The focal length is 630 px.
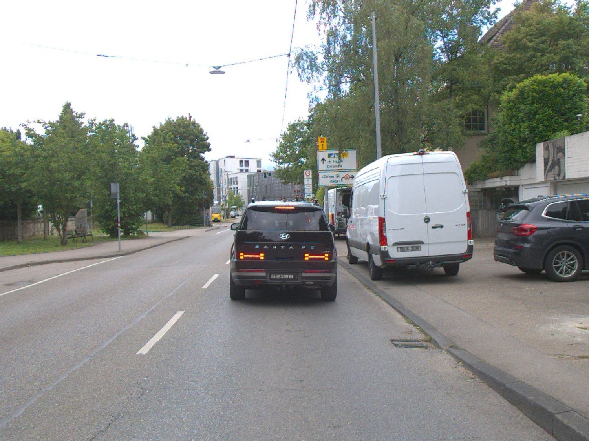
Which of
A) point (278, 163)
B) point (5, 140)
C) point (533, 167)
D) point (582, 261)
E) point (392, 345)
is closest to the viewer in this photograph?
point (392, 345)

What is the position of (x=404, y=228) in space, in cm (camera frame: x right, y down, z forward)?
(224, 16, 1293)

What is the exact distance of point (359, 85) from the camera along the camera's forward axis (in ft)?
117

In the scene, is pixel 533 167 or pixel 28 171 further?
pixel 28 171

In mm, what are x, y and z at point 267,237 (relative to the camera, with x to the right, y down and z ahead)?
(-432, 258, 10248)

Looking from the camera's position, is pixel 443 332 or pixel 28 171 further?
pixel 28 171

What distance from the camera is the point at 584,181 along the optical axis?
20560 mm

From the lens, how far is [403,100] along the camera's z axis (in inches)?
1193

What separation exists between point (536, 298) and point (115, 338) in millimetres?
6645

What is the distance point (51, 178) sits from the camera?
3060cm

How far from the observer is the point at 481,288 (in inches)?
470

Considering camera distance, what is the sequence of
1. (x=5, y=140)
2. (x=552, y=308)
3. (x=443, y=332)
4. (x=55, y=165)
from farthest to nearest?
(x=5, y=140) > (x=55, y=165) > (x=552, y=308) > (x=443, y=332)

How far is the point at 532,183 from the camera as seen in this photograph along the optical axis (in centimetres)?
2450

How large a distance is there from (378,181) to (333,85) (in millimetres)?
17479

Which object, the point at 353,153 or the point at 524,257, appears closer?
the point at 524,257

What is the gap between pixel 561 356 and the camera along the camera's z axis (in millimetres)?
6593

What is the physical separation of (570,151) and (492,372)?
632 inches

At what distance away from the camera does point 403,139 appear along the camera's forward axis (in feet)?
92.5

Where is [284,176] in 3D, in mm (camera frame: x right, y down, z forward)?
(-1127, -4852, 73261)

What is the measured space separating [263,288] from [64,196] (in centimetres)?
2256

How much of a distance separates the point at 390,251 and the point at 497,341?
5.61 metres

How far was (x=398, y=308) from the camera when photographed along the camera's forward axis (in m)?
10.5

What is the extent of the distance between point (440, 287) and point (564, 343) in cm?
524
